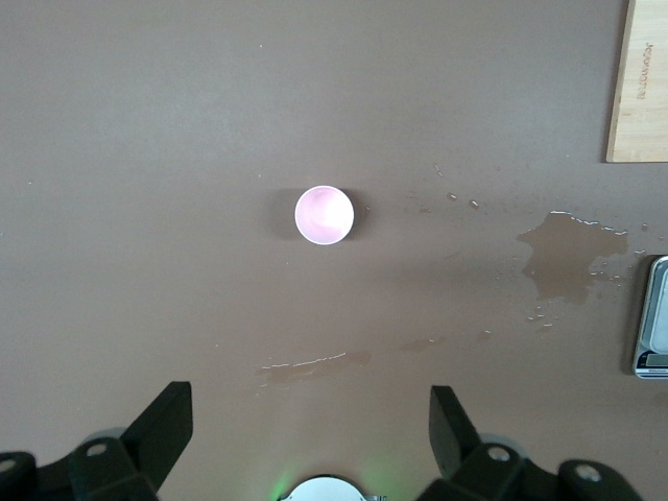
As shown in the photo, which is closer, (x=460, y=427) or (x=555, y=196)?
(x=460, y=427)

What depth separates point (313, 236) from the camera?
1.816 feet

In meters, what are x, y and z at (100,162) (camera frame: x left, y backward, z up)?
(0.350, -0.593, 0.137)

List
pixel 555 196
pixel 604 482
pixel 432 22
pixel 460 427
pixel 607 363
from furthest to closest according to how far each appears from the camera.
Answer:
pixel 607 363 → pixel 555 196 → pixel 432 22 → pixel 460 427 → pixel 604 482

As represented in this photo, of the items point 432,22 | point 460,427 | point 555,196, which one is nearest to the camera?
point 460,427

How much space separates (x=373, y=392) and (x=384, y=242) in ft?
0.849

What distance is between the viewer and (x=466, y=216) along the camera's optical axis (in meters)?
0.606

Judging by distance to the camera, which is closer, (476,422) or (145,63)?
(145,63)

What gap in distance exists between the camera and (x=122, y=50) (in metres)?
0.556

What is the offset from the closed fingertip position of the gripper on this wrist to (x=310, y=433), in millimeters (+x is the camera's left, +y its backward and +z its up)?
(36, -536, -248)

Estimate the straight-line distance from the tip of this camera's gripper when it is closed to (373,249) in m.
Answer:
0.467

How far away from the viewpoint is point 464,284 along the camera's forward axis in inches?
24.89

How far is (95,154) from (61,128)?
59 mm

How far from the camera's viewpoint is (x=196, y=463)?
718 millimetres

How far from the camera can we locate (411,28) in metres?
0.546

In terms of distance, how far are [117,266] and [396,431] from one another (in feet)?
1.758

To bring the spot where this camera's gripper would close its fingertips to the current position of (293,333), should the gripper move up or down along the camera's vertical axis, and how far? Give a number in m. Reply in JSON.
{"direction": "down", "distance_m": 0.065}

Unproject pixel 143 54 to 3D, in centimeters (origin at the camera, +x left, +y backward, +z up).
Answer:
(26.9, -55.7, 27.8)

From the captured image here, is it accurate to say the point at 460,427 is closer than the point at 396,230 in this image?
Yes

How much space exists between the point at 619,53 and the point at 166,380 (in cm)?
84.2

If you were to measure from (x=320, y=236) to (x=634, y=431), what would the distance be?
64.1 cm

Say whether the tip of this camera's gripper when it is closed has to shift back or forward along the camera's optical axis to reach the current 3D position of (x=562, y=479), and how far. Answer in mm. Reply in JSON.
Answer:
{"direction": "back", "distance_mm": 67}

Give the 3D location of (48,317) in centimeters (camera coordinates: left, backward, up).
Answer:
(47.1, -65.4, -10.3)

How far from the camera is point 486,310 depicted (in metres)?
0.642

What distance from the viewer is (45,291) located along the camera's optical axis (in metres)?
0.643

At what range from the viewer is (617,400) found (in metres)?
0.678

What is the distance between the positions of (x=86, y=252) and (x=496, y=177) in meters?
0.636
